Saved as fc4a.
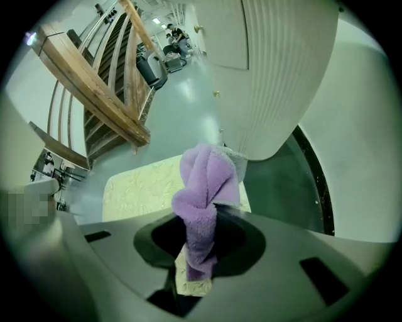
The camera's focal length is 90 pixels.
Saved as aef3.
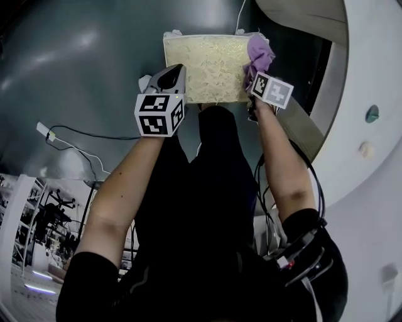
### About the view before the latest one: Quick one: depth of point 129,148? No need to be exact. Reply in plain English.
The z-distance from the camera to point 129,148 is 912 mm.

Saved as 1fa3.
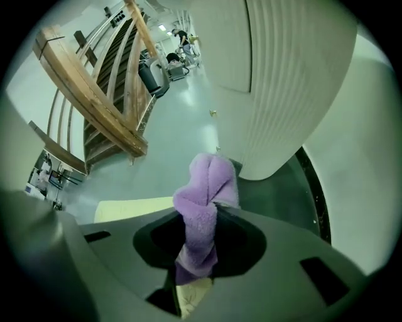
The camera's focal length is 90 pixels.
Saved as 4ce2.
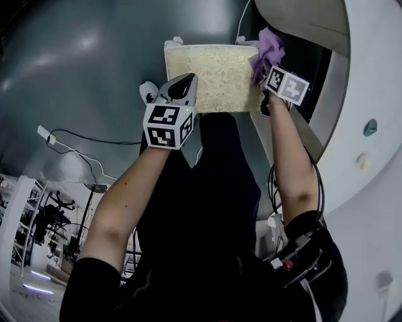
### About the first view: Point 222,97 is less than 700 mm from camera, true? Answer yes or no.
Yes

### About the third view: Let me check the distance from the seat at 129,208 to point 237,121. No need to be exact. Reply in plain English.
Point 237,121 lies at a distance from the seat at 129,208 of about 309 mm.

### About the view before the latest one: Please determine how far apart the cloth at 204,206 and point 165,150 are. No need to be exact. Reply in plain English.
Measured point to point, the cloth at 204,206 and point 165,150 are 776 mm apart.

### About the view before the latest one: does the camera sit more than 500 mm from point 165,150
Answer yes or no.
Yes

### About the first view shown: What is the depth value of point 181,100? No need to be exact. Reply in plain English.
Relative to the camera, point 181,100 sits at a depth of 1030 mm.

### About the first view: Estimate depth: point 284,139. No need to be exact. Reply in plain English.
The depth at point 284,139 is 346 mm.

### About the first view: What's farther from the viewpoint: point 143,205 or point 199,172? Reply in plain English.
Seen from the camera, of point 143,205 and point 199,172 the further one is point 143,205.

